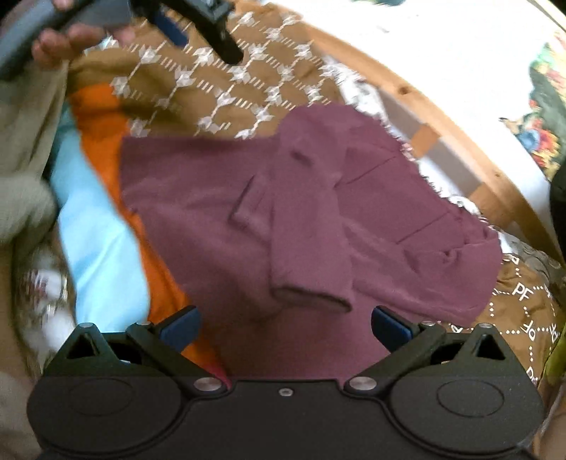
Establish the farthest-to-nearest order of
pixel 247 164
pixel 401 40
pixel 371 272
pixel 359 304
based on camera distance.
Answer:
pixel 401 40
pixel 247 164
pixel 371 272
pixel 359 304

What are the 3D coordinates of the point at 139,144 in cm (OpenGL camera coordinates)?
(-16.4, 11.2, -24.8)

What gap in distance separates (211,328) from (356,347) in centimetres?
12.9

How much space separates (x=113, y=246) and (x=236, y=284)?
10.7 cm

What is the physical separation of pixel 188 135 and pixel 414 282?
333 mm

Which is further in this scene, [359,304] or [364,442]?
[359,304]

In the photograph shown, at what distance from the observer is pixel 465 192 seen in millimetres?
505

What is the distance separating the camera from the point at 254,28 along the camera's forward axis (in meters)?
0.389

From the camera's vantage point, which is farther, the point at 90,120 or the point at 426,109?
the point at 426,109

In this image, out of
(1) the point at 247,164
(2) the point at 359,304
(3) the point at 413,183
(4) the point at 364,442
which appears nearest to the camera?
(4) the point at 364,442

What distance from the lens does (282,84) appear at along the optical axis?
429 mm

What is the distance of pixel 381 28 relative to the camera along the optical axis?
18.95 inches

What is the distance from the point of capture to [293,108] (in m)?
0.427

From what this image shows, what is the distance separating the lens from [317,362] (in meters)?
0.203

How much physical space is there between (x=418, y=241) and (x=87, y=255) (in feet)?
1.231

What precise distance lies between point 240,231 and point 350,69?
53.7 cm

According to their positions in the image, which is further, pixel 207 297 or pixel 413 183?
pixel 413 183

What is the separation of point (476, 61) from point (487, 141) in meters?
0.204

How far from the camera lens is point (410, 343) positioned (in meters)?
0.075

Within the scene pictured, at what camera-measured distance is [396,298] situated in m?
0.272

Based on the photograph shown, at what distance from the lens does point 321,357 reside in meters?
0.207

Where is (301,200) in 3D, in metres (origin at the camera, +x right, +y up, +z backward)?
(0.018, 0.051, -0.310)

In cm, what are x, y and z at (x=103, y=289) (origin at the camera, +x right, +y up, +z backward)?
(-11.7, -2.9, -13.8)
